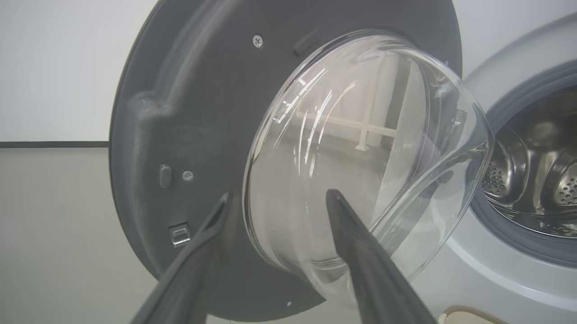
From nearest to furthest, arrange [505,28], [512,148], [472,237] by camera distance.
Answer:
[505,28] → [512,148] → [472,237]

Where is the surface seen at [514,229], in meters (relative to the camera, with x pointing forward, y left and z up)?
(0.399, -0.422, -0.105)

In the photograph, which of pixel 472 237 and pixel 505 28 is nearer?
pixel 505 28

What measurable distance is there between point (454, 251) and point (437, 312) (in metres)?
0.178

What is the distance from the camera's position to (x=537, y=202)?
1.248ft

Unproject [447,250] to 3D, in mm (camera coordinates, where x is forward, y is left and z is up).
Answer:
(467, -340, -165)

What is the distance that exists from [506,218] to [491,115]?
7.76 inches

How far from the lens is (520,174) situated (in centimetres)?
38.3

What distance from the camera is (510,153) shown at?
0.378 metres

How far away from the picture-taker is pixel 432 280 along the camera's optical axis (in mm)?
510

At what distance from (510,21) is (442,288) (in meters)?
0.533

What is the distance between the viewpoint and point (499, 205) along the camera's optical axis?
404 millimetres

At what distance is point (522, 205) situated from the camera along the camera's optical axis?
39.2 centimetres

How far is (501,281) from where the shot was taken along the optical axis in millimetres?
420

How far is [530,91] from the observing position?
32.7cm
